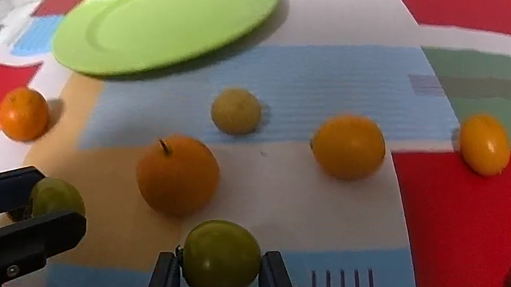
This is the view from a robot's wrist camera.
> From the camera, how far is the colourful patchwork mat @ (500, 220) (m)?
approx. 0.142 metres
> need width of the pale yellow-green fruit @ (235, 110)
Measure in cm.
approx. 3.0 centimetres
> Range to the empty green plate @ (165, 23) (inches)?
approx. 11.8 inches
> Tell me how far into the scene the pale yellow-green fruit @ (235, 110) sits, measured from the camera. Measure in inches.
approx. 7.5 inches
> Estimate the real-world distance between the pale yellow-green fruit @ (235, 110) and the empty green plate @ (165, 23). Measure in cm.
approx. 15.7 centimetres
